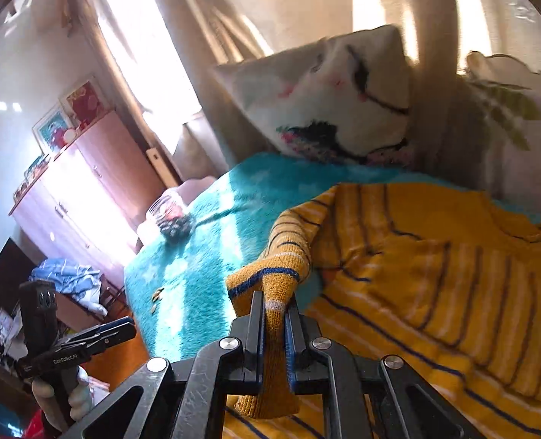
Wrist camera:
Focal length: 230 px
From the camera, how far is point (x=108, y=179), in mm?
About 1453 millimetres.
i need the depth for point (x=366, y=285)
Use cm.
It's 22.7 centimetres away.
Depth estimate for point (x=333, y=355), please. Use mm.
Estimated at 66 millimetres.
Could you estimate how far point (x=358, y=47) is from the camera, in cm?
About 21.4 centimetres.
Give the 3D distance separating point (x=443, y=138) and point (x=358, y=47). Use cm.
22.2 centimetres
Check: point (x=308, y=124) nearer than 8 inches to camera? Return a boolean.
false
